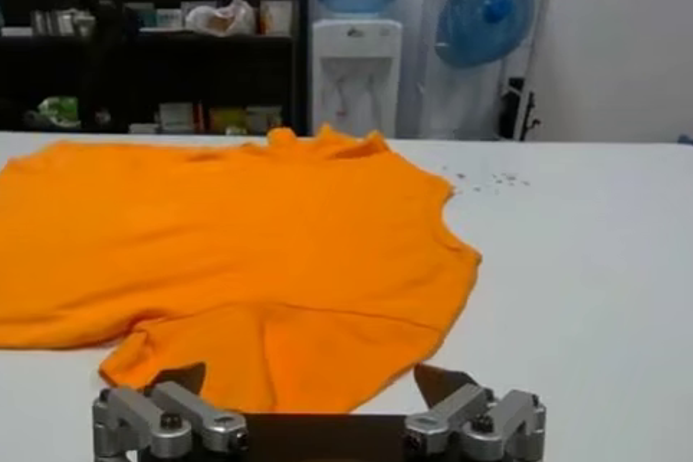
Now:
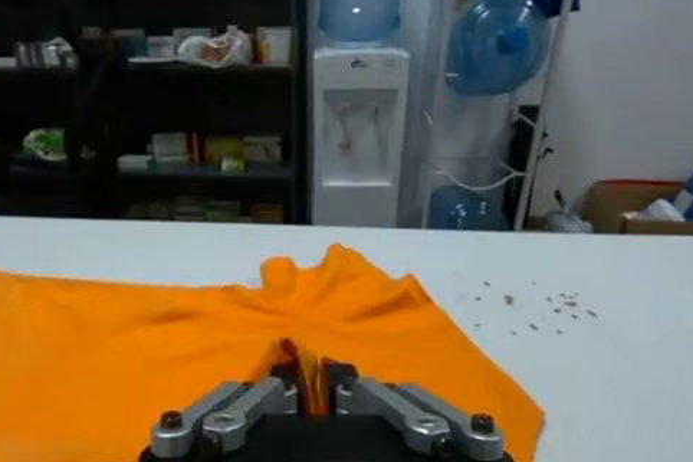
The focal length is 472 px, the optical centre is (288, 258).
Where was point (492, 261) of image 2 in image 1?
[451, 157]
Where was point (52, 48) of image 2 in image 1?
[67, 17]
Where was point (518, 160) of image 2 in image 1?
[506, 129]
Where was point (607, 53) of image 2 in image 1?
[593, 30]
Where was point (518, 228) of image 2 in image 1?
hidden
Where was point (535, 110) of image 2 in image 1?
[521, 81]
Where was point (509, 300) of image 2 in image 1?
[459, 177]
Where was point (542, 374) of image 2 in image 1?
[475, 214]
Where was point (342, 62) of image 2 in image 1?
[339, 31]
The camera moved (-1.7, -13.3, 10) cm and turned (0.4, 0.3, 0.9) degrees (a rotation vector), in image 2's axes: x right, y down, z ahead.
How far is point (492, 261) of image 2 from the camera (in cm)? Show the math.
In image 1: (451, 157)
Lens distortion: small
With the camera's turn undone = (451, 157) rotated by (-0.4, -0.3, -0.9) degrees = (446, 158)
Disparity in y = 158 - 261 = -103 px
Pixels from centre = 158 - 258 = -100 px
Depth = (focal length * move down - pixels from centre * move ahead) / disparity = (472 * (-13.3) - (-100) * 10) / (-103) = (-6277.6 - (-1000)) / (-103) = -5277.6 / (-103) = 51.2 cm
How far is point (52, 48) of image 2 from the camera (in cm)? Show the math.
In image 1: (67, 17)
Lens distortion: small
With the camera's turn undone = (67, 17) rotated by (-0.4, -0.3, -0.9) degrees = (61, 24)
Disparity in y = 24 - 48 = -24 px
Pixels from centre = 24 - 258 = -234 px
Depth = (focal length * move down - pixels from centre * move ahead) / disparity = (472 * (-13.3) - (-234) * 10) / (-24) = (-6277.6 - (-2340)) / (-24) = -3937.6 / (-24) = 164.1 cm
